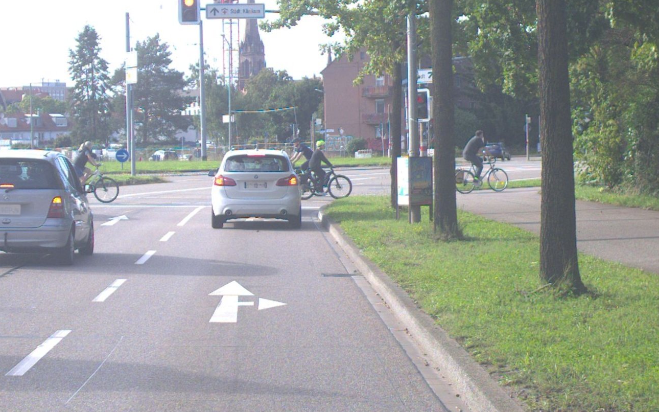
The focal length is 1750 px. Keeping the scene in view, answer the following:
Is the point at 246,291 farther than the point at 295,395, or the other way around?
the point at 246,291

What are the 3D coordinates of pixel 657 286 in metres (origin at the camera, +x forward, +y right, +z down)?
(17.98, 3.35, 0.82)

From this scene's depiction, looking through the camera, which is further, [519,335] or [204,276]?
[204,276]

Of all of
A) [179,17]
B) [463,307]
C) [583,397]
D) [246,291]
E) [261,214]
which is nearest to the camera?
[583,397]

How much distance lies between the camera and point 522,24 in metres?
28.8

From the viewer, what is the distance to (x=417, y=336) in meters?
15.2

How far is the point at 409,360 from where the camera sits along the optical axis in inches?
529

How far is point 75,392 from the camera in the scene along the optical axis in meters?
11.5

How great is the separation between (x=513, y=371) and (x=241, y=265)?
1290 cm

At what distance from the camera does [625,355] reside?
12076mm

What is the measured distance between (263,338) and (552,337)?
263 cm

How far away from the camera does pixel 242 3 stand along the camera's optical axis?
170 feet

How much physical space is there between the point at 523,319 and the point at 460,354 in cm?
213

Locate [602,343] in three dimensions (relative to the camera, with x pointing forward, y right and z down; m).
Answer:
(13.03, 2.02, 1.01)

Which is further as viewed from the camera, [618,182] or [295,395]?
[618,182]

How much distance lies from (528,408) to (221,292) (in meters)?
10.00

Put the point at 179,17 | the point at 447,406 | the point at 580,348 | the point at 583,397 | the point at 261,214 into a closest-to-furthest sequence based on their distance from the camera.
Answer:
the point at 583,397 < the point at 447,406 < the point at 580,348 < the point at 261,214 < the point at 179,17

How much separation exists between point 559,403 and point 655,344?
340 cm

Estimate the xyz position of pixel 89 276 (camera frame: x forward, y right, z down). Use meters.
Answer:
(21.94, -3.01, 0.87)

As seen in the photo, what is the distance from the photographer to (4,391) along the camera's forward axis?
37.7 feet

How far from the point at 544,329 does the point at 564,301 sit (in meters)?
2.08

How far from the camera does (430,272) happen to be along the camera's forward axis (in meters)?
20.2

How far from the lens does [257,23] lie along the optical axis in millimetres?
51647
